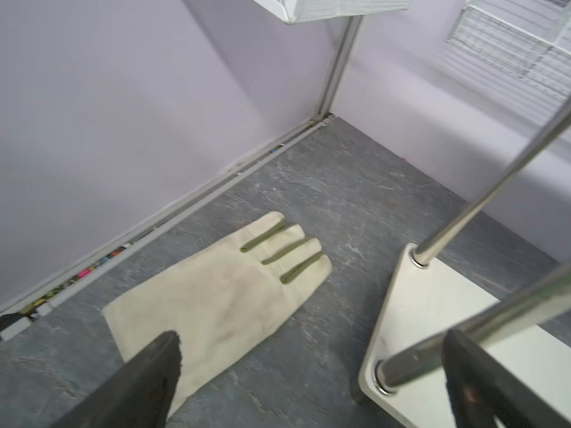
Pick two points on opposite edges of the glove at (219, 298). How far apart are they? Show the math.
True span ≈ 13.0 cm
Edges: (187, 258), (256, 345)
Apparent span = sqrt((256 - 187)^2 + (345 - 258)^2) = 111 px
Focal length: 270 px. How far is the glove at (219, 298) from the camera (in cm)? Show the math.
Distance = focal length * true span / apparent span = 270 * 13.0 / 111 = 31.6 cm
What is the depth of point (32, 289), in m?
0.314
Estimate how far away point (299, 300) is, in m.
0.347
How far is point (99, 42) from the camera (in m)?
0.243
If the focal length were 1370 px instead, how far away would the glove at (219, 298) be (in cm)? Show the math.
Distance = focal length * true span / apparent span = 1370 * 13.0 / 111 = 160.5 cm
